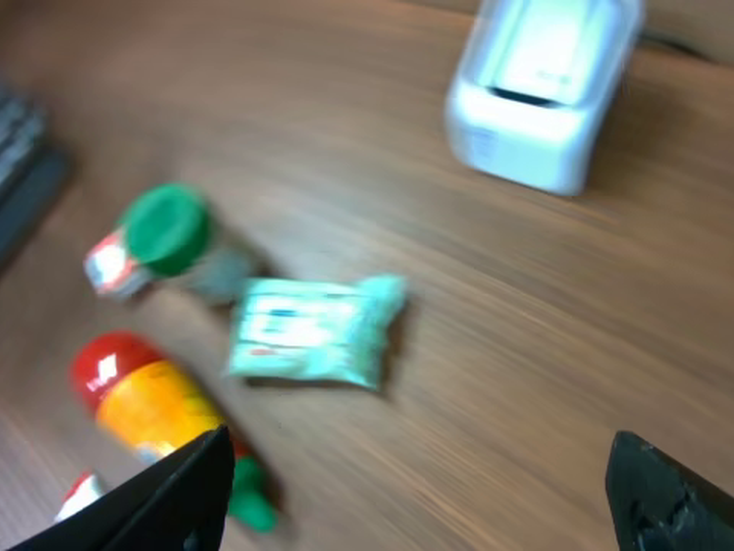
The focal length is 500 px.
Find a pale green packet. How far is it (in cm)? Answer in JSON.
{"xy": [308, 326], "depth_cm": 33.9}
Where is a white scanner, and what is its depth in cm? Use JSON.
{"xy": [549, 46], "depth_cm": 32.6}
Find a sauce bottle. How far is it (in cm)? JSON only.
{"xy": [147, 404], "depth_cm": 31.8}
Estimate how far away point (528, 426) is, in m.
0.304
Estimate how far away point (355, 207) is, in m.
0.410
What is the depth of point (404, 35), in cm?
48.3
